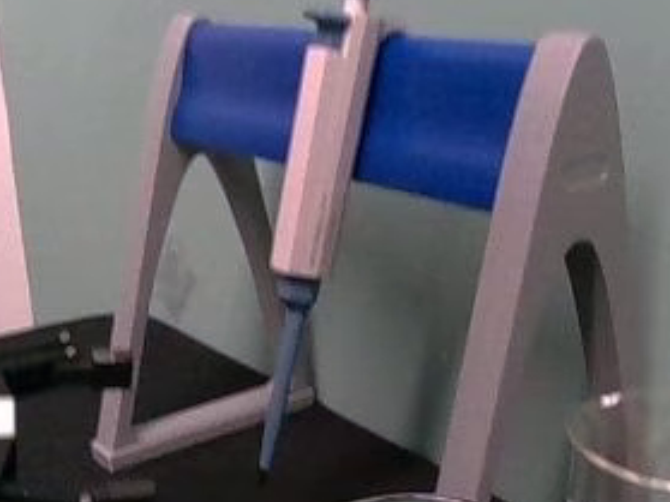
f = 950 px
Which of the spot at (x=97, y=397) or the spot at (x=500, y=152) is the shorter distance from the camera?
spot at (x=500, y=152)
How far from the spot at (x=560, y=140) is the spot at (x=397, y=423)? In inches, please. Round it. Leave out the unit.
12
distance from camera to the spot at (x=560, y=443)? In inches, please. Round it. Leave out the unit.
21
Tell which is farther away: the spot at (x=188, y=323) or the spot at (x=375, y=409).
spot at (x=188, y=323)
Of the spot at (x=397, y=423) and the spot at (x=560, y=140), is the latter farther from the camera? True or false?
False
